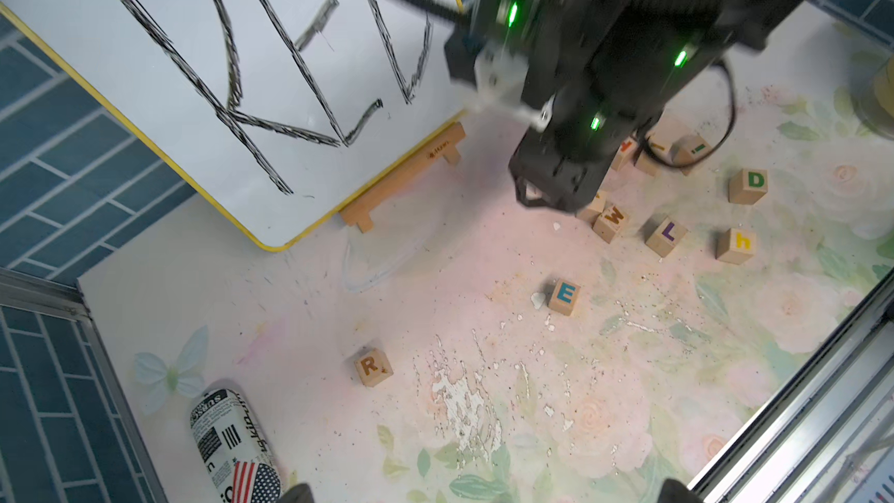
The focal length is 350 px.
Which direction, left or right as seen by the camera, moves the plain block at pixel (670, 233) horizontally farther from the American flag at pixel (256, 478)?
right
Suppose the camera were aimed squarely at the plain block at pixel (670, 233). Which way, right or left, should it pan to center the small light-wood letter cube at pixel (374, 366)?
left
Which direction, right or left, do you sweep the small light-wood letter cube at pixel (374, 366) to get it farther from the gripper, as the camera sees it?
left
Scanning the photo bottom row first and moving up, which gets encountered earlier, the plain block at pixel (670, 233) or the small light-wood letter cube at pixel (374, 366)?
the small light-wood letter cube
